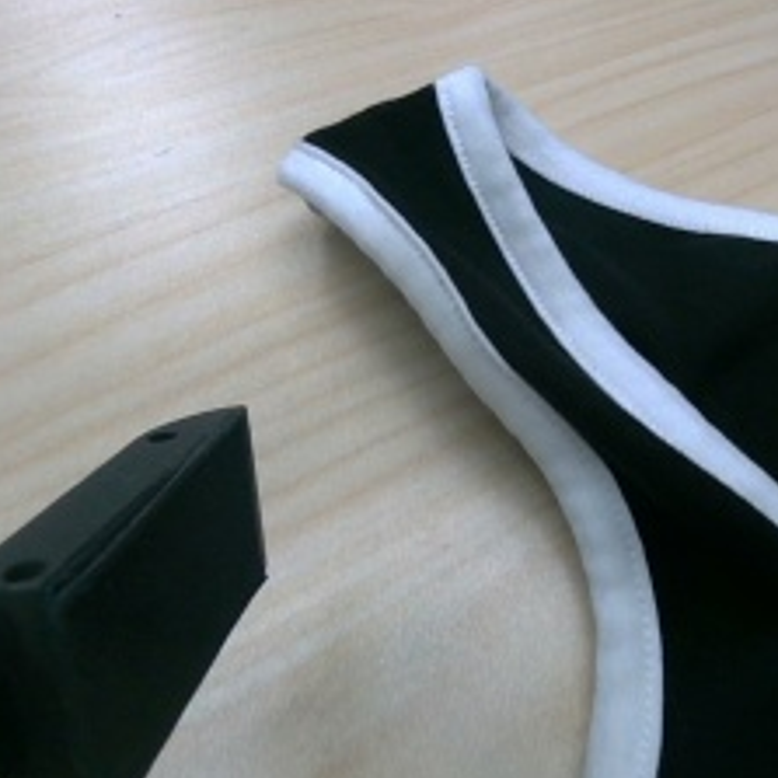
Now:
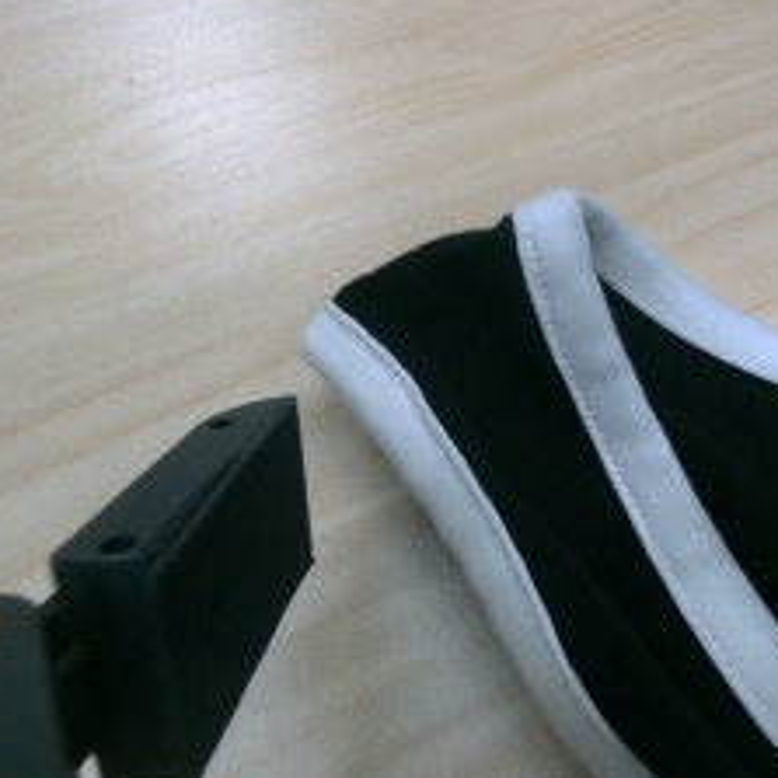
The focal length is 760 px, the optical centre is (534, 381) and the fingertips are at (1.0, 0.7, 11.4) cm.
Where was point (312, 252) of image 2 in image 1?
[280, 133]
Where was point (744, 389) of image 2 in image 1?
[614, 220]
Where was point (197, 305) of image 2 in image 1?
[191, 170]
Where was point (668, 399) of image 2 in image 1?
[556, 216]
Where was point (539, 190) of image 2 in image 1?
[453, 69]
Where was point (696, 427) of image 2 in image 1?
[579, 239]
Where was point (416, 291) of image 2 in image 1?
[367, 136]
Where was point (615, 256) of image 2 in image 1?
[512, 127]
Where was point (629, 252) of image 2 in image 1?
[521, 124]
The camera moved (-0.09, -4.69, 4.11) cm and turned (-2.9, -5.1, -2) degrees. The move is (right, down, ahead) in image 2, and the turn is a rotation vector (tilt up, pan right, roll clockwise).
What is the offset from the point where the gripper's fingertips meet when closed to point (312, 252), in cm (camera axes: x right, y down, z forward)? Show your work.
Match in image 1: (280, 133)
Lens distortion: small
Without the rotation = (280, 133) rotated by (2.9, 5.1, 2) degrees = (359, 89)
Shift in y = 89 - 252 = -163 px
Pixels from centre = 89 - 381 = -292 px
Depth = (focal length · move down - pixels from centre · move ahead) / shift = (760 · (-4.69) - (-292) · 4.11) / (-163) = (-3564.4 - (-1200.12)) / (-163) = -2364.28 / (-163) = 14.5 cm
Right of the camera = (x - centre x) · depth / focal length = (312 - 534) · 14.5 / 760 = -4.2 cm
Down from the camera = (y - centre y) · depth / focal length = (252 - 381) · 14.5 / 760 = -2.5 cm
From the fingertips = (right, down, depth) - fingertips = (-4.2, -2.5, 14.5) - (1.0, 0.7, 11.4) = (-5.2, -3.2, 3.1) cm
Between the fingers? no
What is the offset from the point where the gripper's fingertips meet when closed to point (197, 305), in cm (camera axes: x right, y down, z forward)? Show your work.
Match in image 1: (191, 170)
Lens distortion: small
Without the rotation = (191, 170) rotated by (2.9, 5.1, 2) degrees = (273, 126)
Shift in y = 126 - 305 = -179 px
Pixels from centre = 126 - 381 = -255 px
Depth = (focal length · move down - pixels from centre · move ahead) / shift = (760 · (-4.69) - (-255) · 4.11) / (-179) = (-3564.4 - (-1048.05)) / (-179) = -2516.35 / (-179) = 14.1 cm
Right of the camera = (x - centre x) · depth / focal length = (197 - 534) · 14.1 / 760 = -6.3 cm
Down from the camera = (y - centre y) · depth / focal length = (305 - 381) · 14.1 / 760 = -1.4 cm
From the fingertips = (right, down, depth) - fingertips = (-6.3, -1.4, 14.1) - (1.0, 0.7, 11.4) = (-7.3, -2.1, 2.7) cm
Between the fingers? no
